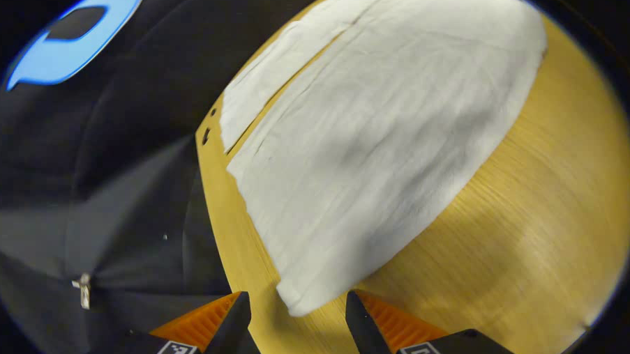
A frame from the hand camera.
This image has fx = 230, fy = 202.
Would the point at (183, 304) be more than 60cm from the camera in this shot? no
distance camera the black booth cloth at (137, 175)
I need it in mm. approximately 425mm
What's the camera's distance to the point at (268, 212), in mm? approximately 221mm
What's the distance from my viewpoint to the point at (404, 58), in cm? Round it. approximately 18cm
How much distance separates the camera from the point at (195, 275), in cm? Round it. approximately 43cm
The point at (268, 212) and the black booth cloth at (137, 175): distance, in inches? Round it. approximately 18in
